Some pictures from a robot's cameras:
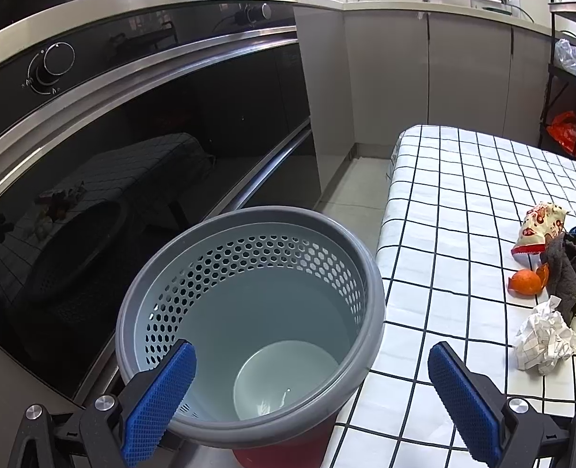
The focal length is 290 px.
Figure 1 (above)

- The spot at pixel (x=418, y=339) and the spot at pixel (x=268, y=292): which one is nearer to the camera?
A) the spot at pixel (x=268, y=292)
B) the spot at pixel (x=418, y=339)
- B)
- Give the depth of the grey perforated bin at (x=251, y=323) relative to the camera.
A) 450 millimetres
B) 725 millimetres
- A)
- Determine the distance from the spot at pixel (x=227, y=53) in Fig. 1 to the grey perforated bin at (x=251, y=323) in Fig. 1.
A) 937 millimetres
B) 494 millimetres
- B)
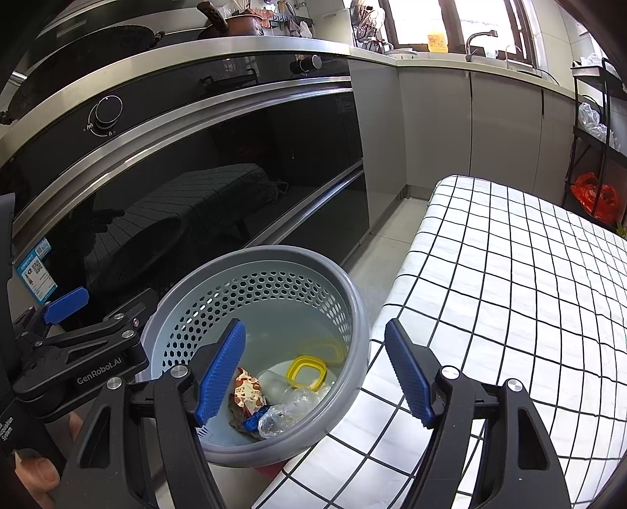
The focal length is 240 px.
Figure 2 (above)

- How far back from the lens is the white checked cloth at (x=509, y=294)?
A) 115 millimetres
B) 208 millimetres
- B)
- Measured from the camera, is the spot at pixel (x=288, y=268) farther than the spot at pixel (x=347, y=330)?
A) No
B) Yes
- B)
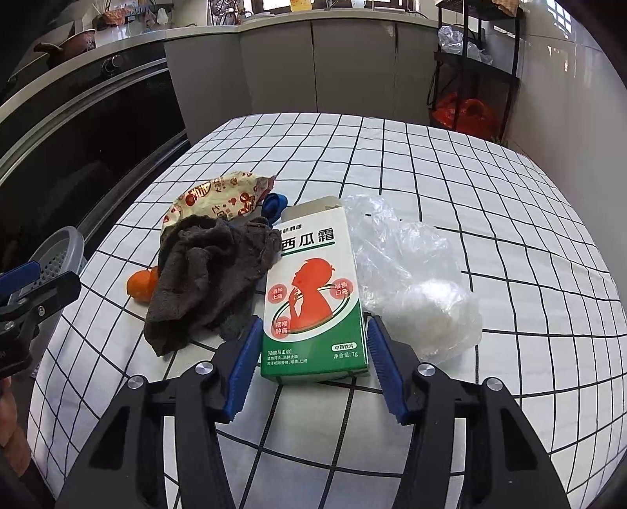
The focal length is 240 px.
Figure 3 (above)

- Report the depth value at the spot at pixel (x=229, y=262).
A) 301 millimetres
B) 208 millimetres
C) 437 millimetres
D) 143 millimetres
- D)
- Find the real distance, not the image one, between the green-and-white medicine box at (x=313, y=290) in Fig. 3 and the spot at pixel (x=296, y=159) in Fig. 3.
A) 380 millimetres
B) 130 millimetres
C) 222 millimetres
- C)
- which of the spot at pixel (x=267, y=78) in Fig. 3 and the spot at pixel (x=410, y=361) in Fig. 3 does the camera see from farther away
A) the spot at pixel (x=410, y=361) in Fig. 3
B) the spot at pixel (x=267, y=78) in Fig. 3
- B)
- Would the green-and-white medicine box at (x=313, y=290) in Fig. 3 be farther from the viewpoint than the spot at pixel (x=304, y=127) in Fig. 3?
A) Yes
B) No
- B)
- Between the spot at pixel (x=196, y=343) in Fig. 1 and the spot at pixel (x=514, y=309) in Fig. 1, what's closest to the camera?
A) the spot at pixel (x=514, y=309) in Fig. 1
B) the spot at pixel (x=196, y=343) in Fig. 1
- A)
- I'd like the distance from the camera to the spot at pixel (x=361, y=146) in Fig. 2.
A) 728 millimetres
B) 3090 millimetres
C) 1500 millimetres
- A)
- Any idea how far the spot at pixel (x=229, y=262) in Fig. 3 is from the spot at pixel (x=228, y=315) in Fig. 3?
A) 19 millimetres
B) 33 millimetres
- B)
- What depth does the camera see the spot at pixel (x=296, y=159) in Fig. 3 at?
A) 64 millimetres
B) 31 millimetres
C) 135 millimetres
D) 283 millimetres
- D)
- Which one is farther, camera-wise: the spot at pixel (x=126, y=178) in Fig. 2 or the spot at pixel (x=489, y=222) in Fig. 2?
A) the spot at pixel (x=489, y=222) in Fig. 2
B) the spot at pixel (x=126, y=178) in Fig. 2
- A)
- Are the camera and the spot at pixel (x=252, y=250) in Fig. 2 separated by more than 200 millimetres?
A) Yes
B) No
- A)
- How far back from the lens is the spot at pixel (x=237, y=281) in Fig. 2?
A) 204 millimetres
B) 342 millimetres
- B)
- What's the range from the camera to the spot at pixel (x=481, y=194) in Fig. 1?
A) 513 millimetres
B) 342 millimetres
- B)
